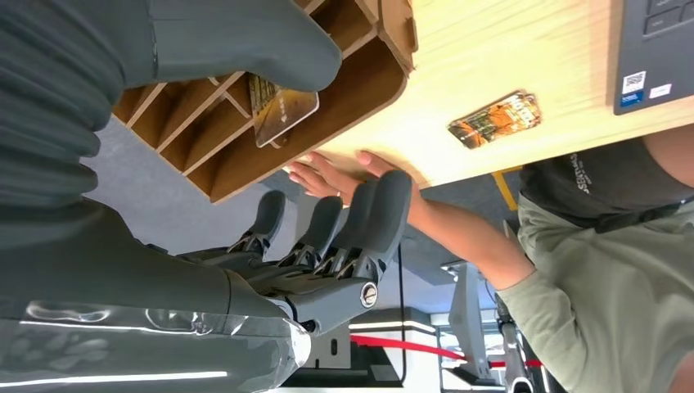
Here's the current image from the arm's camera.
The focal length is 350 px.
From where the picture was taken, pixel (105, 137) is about 148.3 cm away.
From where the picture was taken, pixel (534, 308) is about 62.4 cm away.
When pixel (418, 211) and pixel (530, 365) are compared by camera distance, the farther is pixel (530, 365).
